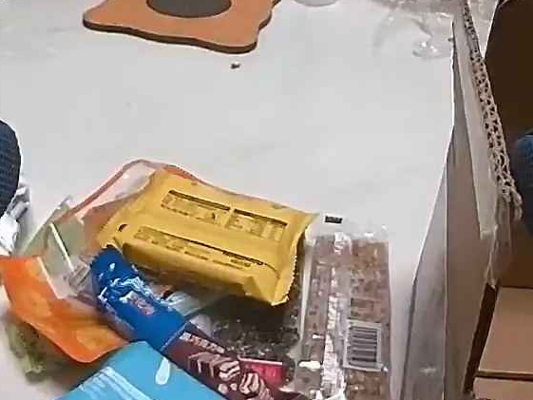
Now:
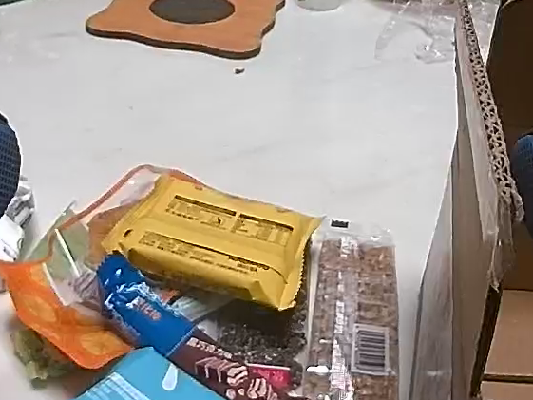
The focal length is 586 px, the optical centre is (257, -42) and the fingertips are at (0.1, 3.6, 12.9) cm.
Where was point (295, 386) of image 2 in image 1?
[287, 381]
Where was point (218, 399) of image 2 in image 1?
[211, 394]
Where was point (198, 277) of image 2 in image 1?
[192, 273]
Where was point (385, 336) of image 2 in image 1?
[377, 333]
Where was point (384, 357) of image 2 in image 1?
[376, 353]
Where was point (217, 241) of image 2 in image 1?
[211, 237]
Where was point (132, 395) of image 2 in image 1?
[126, 389]
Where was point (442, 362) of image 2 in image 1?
[435, 359]
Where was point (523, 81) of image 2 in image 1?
[521, 79]
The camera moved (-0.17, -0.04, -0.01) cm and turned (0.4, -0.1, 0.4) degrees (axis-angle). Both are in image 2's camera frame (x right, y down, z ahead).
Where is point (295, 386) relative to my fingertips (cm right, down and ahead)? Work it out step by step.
In image 1: (287, 381)
Lens distortion: too large to triangulate
Depth ≈ 21.2 cm
Right of the camera ≈ 1.7 cm
Down from the camera ≈ 19.3 cm
Offset = (right, down, depth) - fingertips = (1.7, 19.3, 21.2) - (0.1, 3.6, 12.9) = (1.6, 15.7, 8.3) cm
Between the fingers? no
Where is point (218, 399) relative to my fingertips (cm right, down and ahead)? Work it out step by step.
In image 1: (211, 394)
Lens distortion: too large to triangulate
Depth ≈ 17.4 cm
Right of the camera ≈ -1.5 cm
Down from the camera ≈ 16.6 cm
Offset = (right, down, depth) - fingertips = (-1.5, 16.6, 17.4) - (0.1, 3.6, 12.9) = (-1.6, 13.0, 4.5) cm
Between the fingers? no
